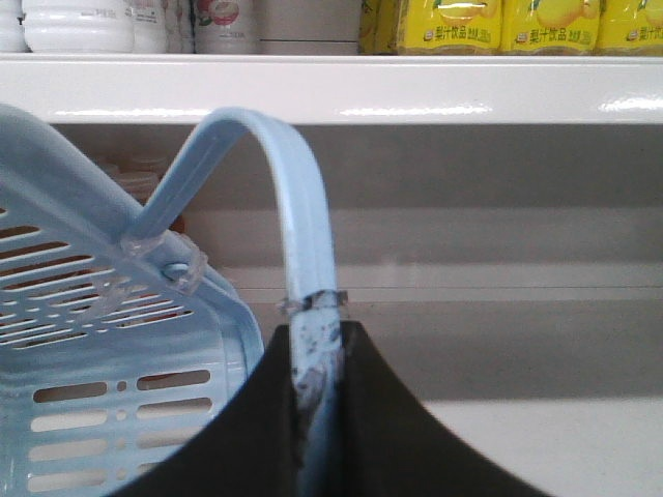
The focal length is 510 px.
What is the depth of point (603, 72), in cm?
24.5
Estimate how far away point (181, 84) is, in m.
0.25
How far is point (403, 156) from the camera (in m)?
0.59
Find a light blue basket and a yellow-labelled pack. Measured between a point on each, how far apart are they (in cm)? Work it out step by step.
Light blue basket: at (127, 341), depth ≈ 28.9 cm
Yellow-labelled pack: at (433, 26), depth ≈ 31.4 cm
Gap in the image plane ≈ 25.6 cm
Depth gap = 31.4 − 28.9 = 2.5 cm
Distance = √(gap in the image plane² + depth gap²) = √(25.6² + 2.5²) = 25.7 cm
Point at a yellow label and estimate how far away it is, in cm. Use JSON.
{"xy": [632, 23], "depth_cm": 31.1}
